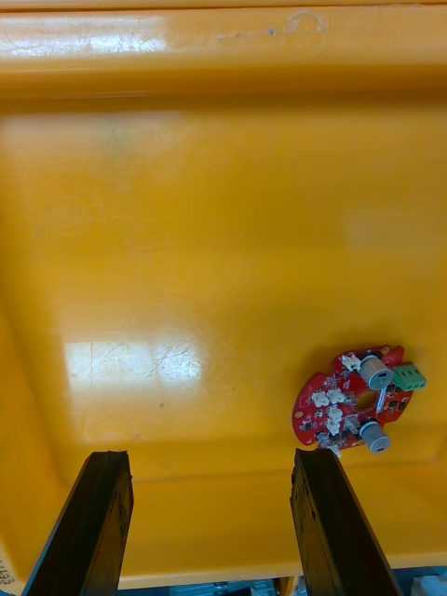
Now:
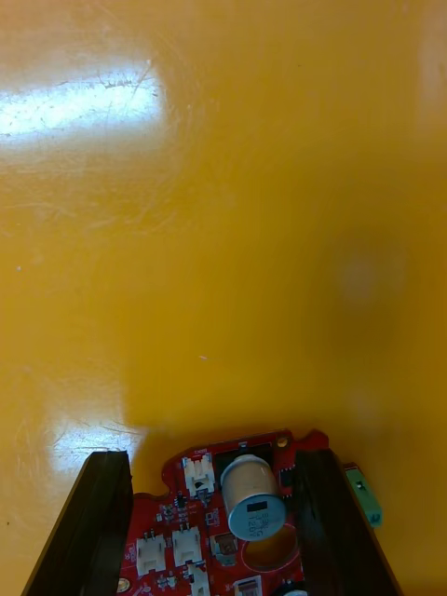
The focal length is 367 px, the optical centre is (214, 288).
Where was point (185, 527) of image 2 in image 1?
[334, 388]
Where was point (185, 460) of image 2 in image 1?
[344, 356]
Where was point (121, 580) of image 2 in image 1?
[298, 412]
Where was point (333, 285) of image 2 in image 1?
[424, 278]
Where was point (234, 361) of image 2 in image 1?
[369, 311]
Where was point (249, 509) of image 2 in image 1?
[379, 376]
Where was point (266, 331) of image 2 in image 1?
[388, 298]
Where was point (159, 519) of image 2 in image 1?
[325, 383]
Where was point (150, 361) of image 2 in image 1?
[330, 310]
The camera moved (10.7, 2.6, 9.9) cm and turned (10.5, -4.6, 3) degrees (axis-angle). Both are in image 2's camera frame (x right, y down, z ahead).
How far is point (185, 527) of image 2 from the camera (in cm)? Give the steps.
Match in image 1: (334, 388)
Lens distortion: small
With the camera's turn undone = (334, 388) rotated by (-10.5, 4.6, -3) degrees = (385, 461)
Disparity in x = 385 − 185 = 200 px
Pixels from centre = 385 − 214 = 171 px
Depth = (focal length × move right − pixels from centre × move ahead) / disparity = (367 × 10.7 − 171 × 9.9) / 200 = (3926.9 − 1692.9) / 200 = 2234 / 200 = 11.2 cm
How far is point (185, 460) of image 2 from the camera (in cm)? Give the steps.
Match in image 1: (344, 356)
Lens distortion: small
With the camera's turn undone = (344, 356) rotated by (-10.5, 4.6, -3) degrees = (392, 424)
Disparity in x = 392 − 185 = 207 px
Pixels from centre = 392 − 214 = 178 px
Depth = (focal length × move right − pixels from centre × move ahead) / disparity = (367 × 10.7 − 178 × 9.9) / 207 = (3926.9 − 1762.2) / 207 = 2164.7 / 207 = 10.5 cm
